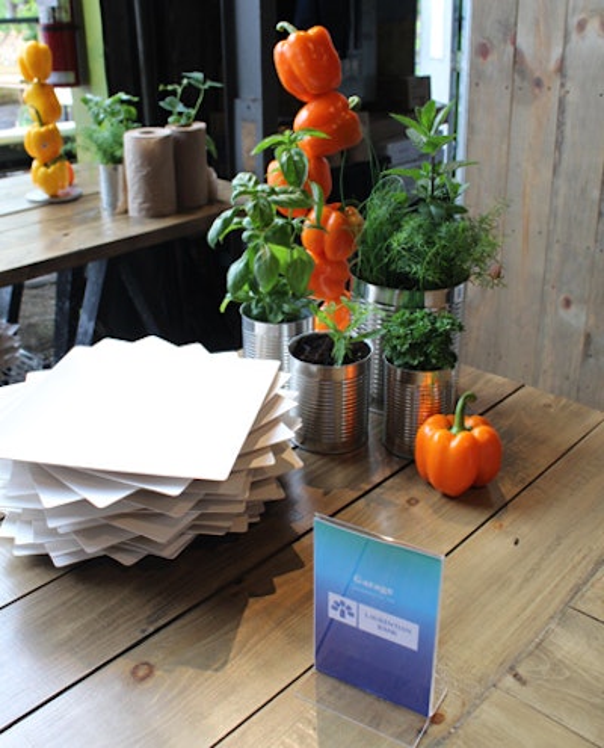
what depth is the orange bell pepper at <458, 451> at
Maybe 1.50 m.
How far away from the viewer does the blue gradient sign at <376, 614> sit?
The depth is 1.25 m.
Determine whether the small potted plant at <423, 231> is positioned at a distance of less than 3.5 m from the camera.
yep
Compute the depth of the silver tin can planter at <390, 307> in camera coordinates.
Approximately 1.64 m.
So how far away from us is the surface at <331, 219> in this picture?
I'd estimate 1.62 m.
Estimate the distance that separates the silver tin can planter at <390, 307> and the surface at <331, 219>.
My estimate is 0.13 m.
Could you estimate how far the stacked orange peppers at <340, 135> is from the camera?
The stacked orange peppers at <340, 135> sits about 1.62 m away.
Estimate depth: the surface at <550, 472>.
About 1.58 m.
